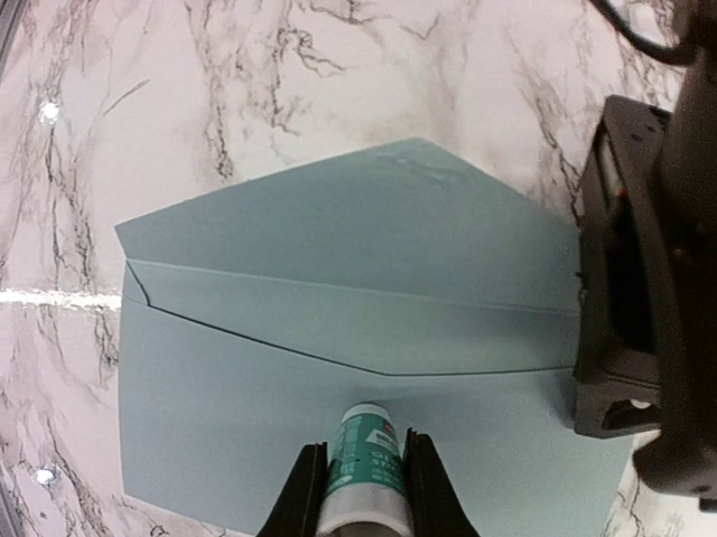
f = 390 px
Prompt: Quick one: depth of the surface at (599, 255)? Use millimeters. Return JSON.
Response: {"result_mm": 67}

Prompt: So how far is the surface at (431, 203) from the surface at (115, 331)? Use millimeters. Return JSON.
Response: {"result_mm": 138}

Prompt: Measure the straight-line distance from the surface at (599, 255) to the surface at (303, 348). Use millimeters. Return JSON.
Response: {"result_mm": 100}

